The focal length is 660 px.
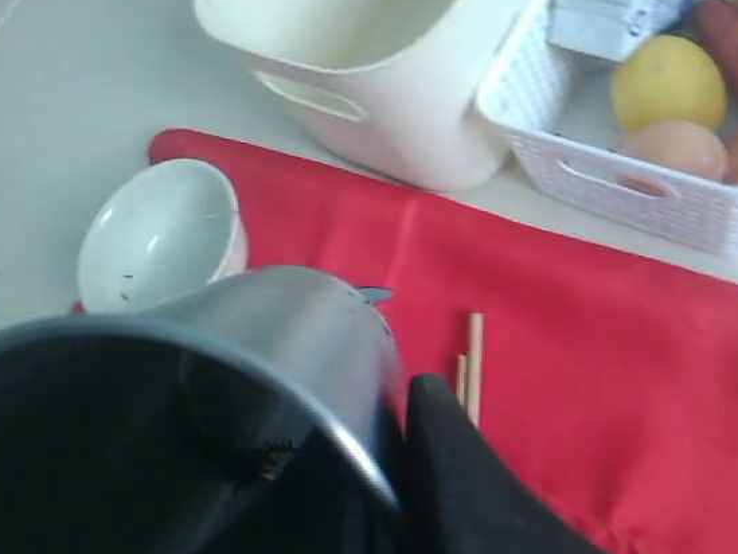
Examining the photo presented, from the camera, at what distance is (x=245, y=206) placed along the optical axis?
489mm

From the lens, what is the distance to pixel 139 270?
1.612ft

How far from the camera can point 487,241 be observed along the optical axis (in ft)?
1.293

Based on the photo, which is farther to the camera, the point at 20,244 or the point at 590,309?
the point at 20,244

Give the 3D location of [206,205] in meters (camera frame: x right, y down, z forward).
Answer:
(-0.119, -0.053, 0.487)

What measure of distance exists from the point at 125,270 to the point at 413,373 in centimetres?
23.2

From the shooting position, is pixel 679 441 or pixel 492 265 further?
pixel 492 265

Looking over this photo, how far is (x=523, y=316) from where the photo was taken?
37.2 centimetres

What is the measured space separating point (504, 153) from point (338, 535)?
368mm

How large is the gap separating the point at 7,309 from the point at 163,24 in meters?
0.299

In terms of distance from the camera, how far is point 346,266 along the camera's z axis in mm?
433

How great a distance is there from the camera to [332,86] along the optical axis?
321 millimetres

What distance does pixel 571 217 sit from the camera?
39.0 cm

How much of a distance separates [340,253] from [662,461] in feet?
0.731

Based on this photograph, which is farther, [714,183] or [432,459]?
[714,183]

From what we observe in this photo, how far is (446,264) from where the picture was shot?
40.3 cm

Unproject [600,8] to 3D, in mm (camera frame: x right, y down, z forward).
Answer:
(121, -140, 338)

